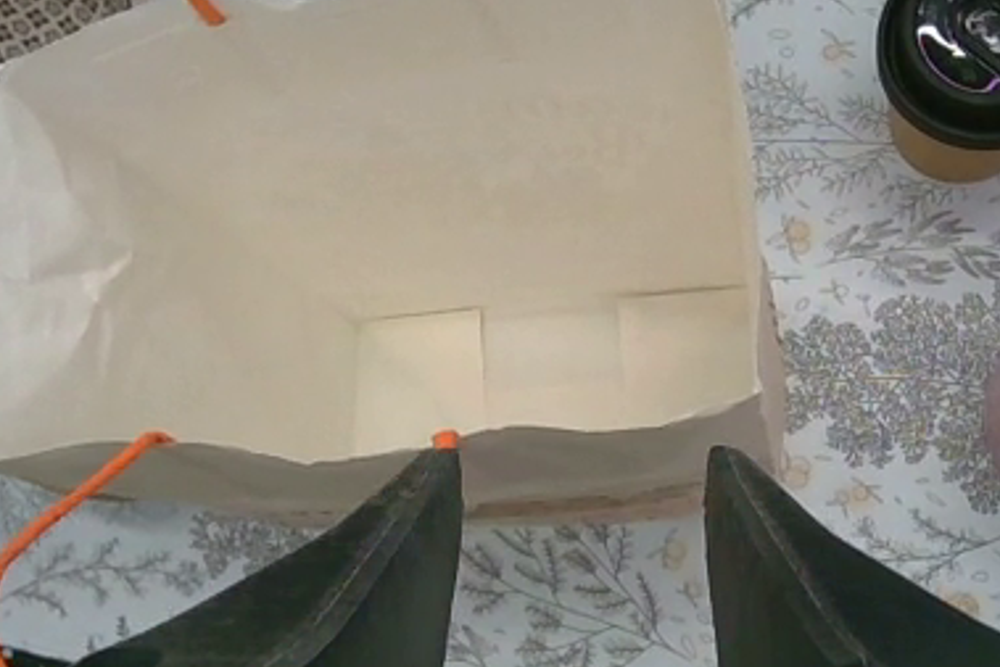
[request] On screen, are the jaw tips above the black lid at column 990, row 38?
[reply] no
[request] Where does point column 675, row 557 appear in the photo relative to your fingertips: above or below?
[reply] below
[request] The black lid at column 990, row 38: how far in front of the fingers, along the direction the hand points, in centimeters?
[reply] 27.3 cm
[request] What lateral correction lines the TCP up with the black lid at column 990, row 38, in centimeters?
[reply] right by 15.9 cm
